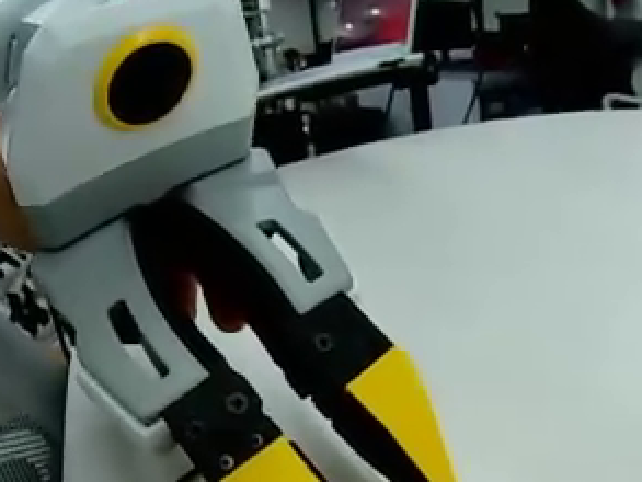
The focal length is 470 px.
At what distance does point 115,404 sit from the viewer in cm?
10.5

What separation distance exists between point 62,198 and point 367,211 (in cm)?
30.7

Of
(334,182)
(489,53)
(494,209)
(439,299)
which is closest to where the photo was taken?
(439,299)

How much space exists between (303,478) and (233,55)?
103 mm

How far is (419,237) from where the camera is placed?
0.320 m

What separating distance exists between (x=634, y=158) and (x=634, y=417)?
0.447 metres

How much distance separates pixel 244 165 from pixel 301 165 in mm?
455

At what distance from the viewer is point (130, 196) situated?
11.6 cm

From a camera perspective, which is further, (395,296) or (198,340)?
(395,296)

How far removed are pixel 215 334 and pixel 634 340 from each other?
222 millimetres

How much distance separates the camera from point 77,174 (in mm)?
96

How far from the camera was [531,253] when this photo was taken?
0.904ft

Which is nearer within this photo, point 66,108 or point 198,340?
point 66,108

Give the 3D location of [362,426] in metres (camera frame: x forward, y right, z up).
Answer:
(0.119, 0.010, -0.050)

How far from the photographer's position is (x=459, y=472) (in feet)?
0.457

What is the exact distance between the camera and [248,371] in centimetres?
21.8

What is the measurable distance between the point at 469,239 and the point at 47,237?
0.864ft

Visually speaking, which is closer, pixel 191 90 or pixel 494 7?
pixel 191 90

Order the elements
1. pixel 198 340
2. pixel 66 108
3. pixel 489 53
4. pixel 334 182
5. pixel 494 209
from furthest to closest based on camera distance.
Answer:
pixel 489 53, pixel 334 182, pixel 494 209, pixel 198 340, pixel 66 108

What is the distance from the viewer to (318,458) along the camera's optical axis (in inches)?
6.25

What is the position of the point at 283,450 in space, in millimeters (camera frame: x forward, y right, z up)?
(103, -10, -49)

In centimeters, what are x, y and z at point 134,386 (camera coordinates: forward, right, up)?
(10.6, -4.8, -3.3)

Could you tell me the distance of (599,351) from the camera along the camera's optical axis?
17.9 cm
